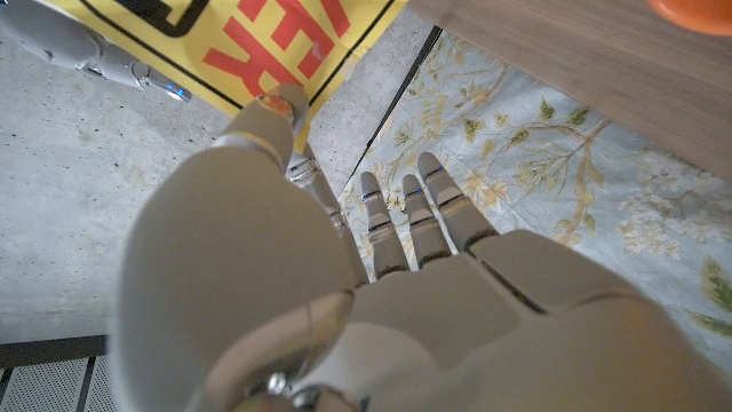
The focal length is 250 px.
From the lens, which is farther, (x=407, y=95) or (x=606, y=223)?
(x=407, y=95)

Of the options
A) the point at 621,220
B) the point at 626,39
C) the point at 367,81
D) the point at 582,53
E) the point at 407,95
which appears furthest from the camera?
the point at 367,81

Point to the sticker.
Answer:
(263,41)

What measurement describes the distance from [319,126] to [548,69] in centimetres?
61.4

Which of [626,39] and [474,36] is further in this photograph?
[474,36]

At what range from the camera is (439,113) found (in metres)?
0.612

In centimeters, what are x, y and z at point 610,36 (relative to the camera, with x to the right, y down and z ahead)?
(23.3, -15.1, 23.8)

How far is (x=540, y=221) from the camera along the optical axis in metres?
0.408

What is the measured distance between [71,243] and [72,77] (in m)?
0.492

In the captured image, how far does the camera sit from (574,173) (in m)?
0.388

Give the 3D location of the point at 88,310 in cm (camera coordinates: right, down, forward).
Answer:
(-102.3, 34.0, 95.9)

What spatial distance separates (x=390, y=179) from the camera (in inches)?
27.62

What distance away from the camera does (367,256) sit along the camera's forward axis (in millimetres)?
721

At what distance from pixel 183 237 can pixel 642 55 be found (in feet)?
1.200

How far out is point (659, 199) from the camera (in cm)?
31.6

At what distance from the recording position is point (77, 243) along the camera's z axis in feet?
2.531

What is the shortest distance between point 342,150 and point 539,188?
642mm

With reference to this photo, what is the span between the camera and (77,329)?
99.2cm
